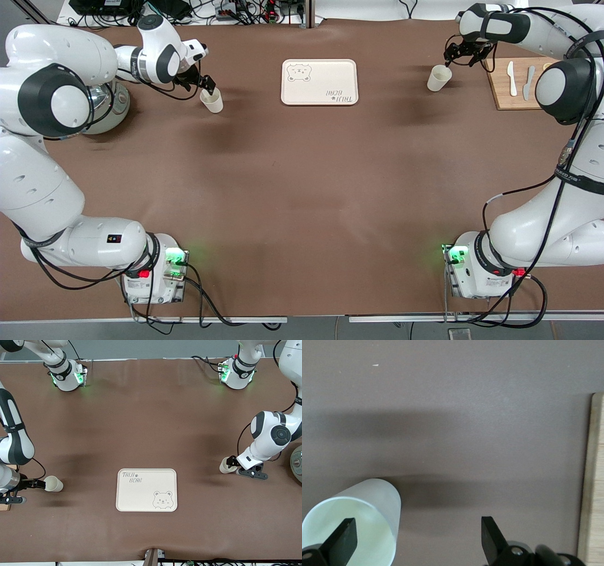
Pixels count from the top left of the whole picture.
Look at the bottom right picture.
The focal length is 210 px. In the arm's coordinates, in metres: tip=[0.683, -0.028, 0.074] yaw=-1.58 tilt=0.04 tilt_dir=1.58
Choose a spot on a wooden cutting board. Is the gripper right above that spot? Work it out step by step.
Wooden cutting board: pixel (599, 475)
Spot straight below the gripper: (425, 488)
Gap right in the image: about 0.180 m
Gap up in the image: about 0.019 m
Image right, in the arm's axes = (cos(yaw), sin(yaw)) = (cos(-1.58), sin(-1.58)) = (-0.009, -1.000)
Image up, in the arm's axes = (-sin(yaw), cos(yaw)) = (1.000, -0.009)
Move = gap right * image right + gap up * image up = 0.180 * (-0.009, -1.000) + 0.019 * (1.000, -0.009) = (0.017, -0.180) m
New position = tip + move = (0.683, -0.028) + (0.017, -0.180) = (0.700, -0.208) m
Distance to move = sqrt(0.017^2 + (-0.180)^2) = 0.181 m
Lined up (within 0.02 m)? 0.181 >= 0.02, so no
